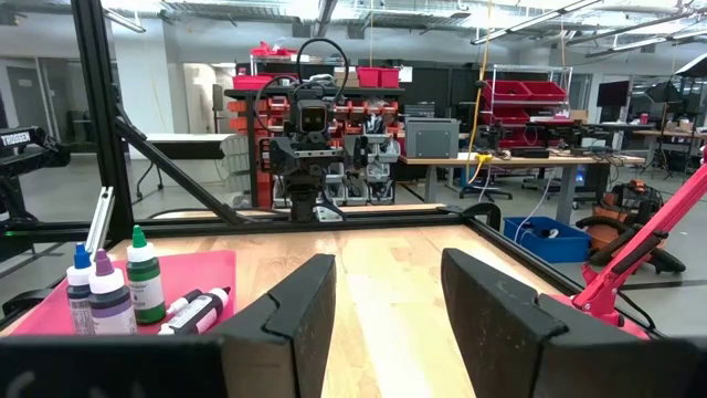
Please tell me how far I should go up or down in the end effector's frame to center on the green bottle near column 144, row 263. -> 15.5 centimetres down
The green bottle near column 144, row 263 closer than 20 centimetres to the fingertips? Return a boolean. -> false
